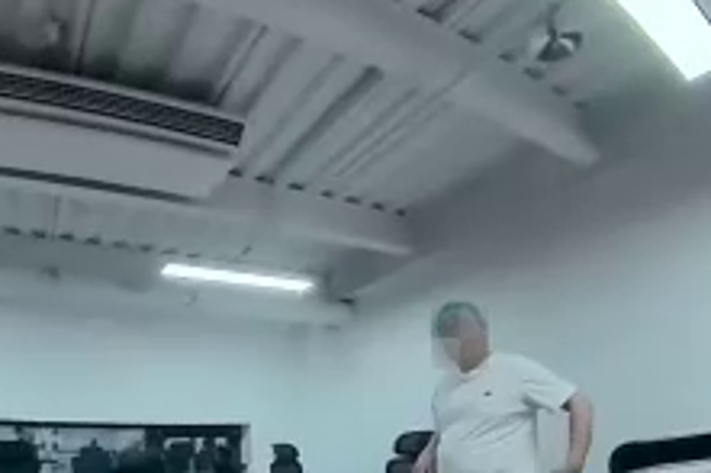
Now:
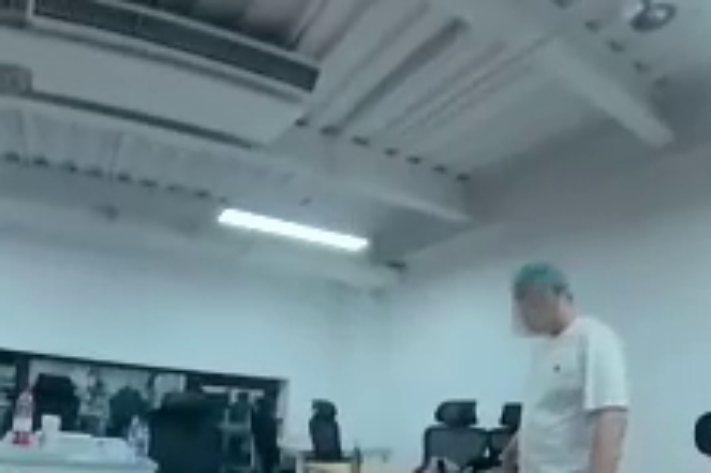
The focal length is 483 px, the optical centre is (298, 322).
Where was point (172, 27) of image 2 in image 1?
[95, 94]
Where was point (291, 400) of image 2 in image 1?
[253, 445]
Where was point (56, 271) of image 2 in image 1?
[5, 337]
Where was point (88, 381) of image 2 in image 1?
[48, 442]
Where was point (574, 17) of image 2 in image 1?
[487, 52]
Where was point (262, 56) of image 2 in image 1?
[187, 115]
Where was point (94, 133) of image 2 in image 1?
[33, 197]
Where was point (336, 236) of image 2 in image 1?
[280, 280]
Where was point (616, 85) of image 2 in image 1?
[537, 111]
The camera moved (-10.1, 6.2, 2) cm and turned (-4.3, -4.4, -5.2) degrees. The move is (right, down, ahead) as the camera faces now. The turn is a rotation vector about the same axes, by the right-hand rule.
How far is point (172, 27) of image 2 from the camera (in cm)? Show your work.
Same point in image 1: (95, 94)
Lens distortion: too large to triangulate
Depth ≈ 196.8 cm
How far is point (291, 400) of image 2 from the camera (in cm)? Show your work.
Same point in image 1: (253, 445)
Lens distortion: small
Corrected for the turn = (253, 445) rotated by (4.3, 4.4, 5.2) degrees = (282, 404)
Shift in x = 282 - 291 = -9 px, too small to triangulate
Depth ≈ 504.6 cm
